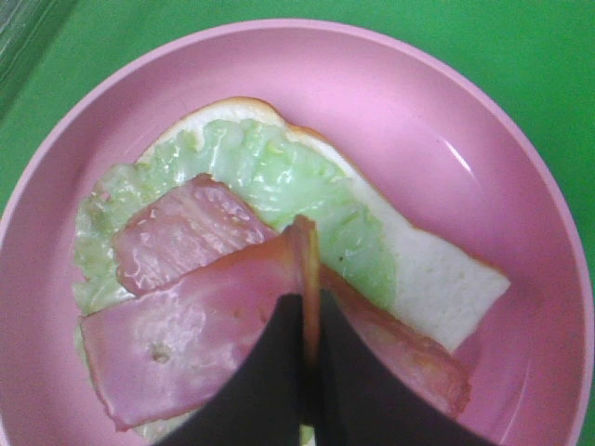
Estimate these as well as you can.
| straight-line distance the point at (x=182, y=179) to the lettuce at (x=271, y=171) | 3.3 cm. |
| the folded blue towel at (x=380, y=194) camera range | Not visible. |
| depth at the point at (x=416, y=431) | 6.2 cm. |
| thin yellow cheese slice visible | No. |
